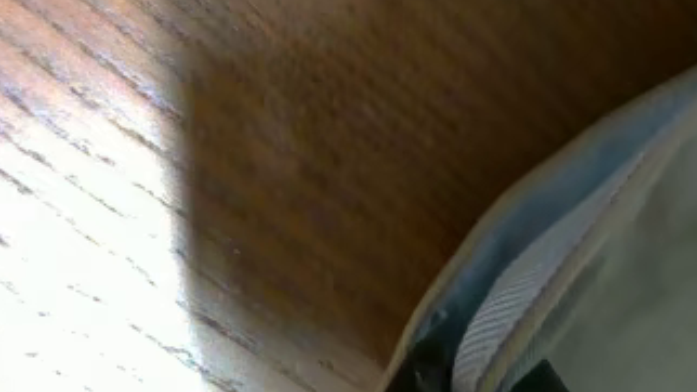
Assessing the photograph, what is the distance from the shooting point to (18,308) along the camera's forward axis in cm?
12.1

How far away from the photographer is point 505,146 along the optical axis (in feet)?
0.399

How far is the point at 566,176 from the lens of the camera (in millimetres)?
121

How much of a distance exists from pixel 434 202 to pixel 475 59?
2.6cm

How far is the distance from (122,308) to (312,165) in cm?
3.8

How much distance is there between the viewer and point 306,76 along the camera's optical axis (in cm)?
11.5

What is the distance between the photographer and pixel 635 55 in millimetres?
119

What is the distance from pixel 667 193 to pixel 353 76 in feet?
0.204

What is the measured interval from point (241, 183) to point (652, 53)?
76mm

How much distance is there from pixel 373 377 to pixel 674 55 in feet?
0.264

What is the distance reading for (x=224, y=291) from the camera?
0.406 ft

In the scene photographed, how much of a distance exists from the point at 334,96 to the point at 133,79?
3.0cm

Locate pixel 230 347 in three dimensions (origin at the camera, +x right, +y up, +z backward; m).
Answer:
(-0.019, -0.025, -0.126)

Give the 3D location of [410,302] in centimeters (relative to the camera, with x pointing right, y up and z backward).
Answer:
(1.1, -1.9, -12.7)

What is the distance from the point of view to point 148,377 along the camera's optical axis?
4.98 inches

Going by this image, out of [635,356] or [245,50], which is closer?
[245,50]

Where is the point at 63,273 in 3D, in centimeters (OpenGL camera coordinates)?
(-4.3, -1.2, -12.1)

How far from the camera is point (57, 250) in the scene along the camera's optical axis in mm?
119

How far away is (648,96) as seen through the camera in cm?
12.2
